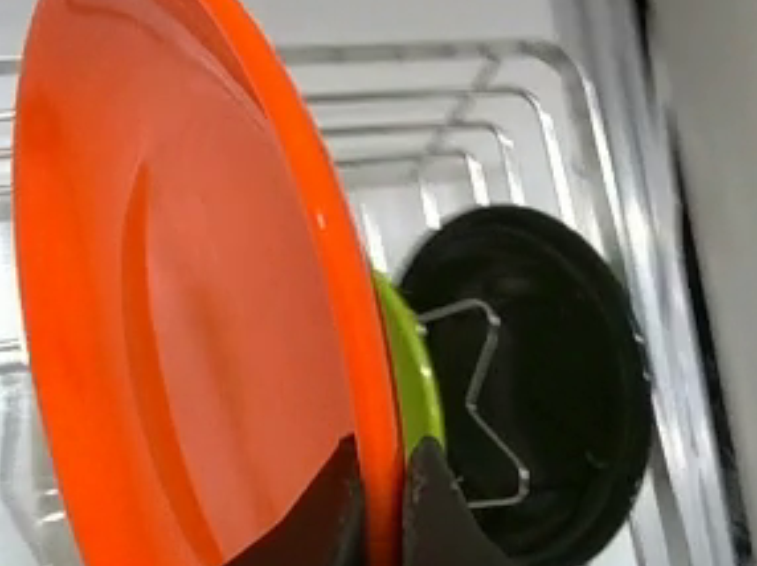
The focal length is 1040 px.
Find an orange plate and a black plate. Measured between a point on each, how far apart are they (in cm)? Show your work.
Orange plate: at (183, 281), depth: about 20.0 cm
Black plate: at (541, 387), depth: about 40.2 cm
Offset across the image: about 9.4 cm
Depth offset = 40.2 - 20.0 = 20.2 cm
Distance = sqrt(offset across the image^2 + depth offset^2) = sqrt(9.4^2 + 20.2^2) = 22.3 cm
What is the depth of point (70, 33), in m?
0.194
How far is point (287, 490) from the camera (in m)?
0.182
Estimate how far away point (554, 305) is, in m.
0.396
